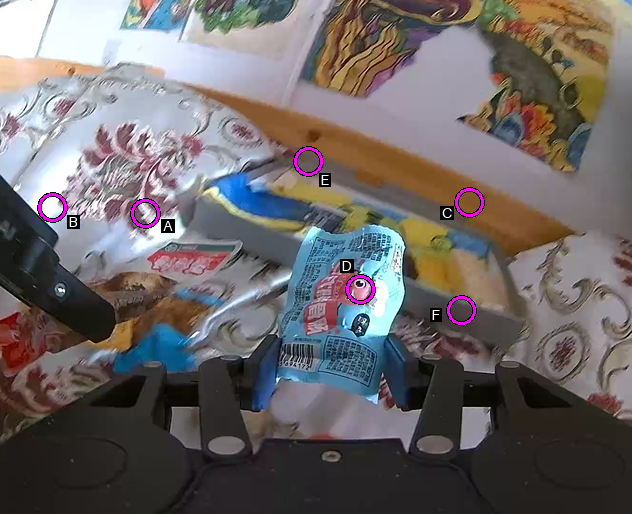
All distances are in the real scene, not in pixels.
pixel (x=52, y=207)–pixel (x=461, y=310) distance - 15.9 inches
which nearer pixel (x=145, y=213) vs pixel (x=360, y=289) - pixel (x=360, y=289)
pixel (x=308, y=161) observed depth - 21.9 inches
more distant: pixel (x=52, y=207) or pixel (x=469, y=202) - pixel (x=469, y=202)
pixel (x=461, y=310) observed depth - 11.7 inches
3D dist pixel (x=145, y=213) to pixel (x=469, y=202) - 17.4 inches
